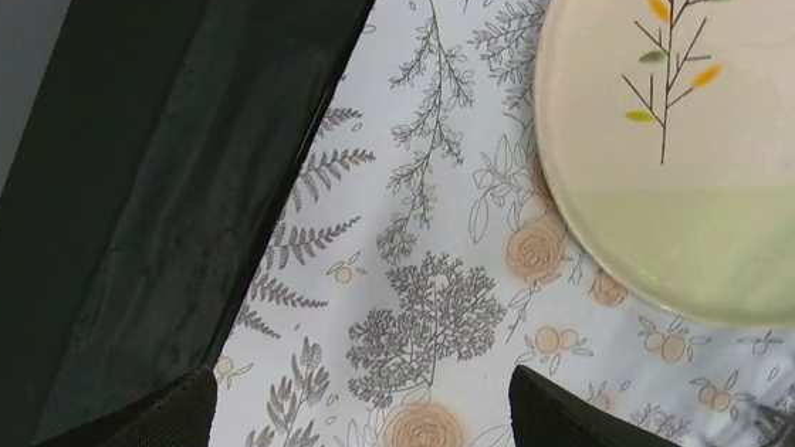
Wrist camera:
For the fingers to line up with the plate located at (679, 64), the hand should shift 0.141 m right.
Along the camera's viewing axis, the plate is 0.247 m out.
